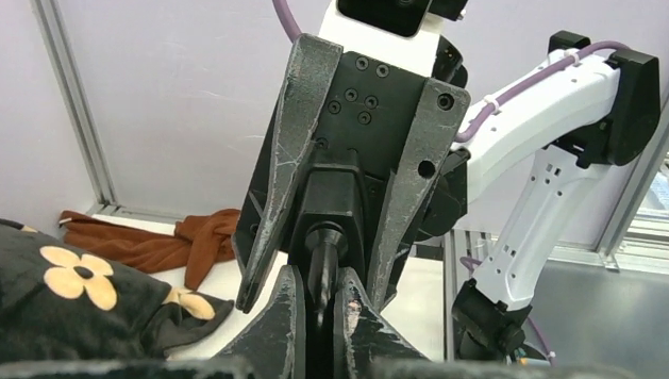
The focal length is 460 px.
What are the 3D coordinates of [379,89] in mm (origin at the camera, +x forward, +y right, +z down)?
(207, 20, -44)

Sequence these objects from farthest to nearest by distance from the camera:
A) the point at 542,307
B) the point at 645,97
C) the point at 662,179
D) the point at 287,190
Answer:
the point at 662,179 > the point at 542,307 > the point at 645,97 > the point at 287,190

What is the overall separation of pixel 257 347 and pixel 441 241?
85.2 cm

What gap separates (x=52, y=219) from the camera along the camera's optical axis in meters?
0.858

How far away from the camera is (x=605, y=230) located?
2.743 feet

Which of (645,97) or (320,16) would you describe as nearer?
(645,97)

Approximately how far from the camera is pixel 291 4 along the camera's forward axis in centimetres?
72.5

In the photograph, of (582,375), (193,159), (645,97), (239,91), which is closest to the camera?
(582,375)

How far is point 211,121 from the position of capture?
85.9cm

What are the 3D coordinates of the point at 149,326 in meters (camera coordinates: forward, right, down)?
(0.638, -0.264, 0.195)

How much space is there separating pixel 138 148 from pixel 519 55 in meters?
0.713

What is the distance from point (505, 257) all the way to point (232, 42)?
0.544 meters

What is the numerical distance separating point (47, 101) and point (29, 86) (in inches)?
1.87

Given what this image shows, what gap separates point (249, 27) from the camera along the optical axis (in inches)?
29.70

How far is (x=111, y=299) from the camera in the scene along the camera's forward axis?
580 mm

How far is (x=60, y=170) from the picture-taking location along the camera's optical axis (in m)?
0.866

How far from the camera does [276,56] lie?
2.532 ft

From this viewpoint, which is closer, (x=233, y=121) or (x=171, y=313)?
(x=171, y=313)

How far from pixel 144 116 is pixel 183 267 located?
0.304 metres

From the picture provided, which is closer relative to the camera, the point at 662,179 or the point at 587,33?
the point at 587,33

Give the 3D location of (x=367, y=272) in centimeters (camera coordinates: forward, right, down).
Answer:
(16.6, 1.2, 3.0)

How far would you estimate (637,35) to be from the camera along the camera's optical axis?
2.152 feet

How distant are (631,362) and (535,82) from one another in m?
0.489
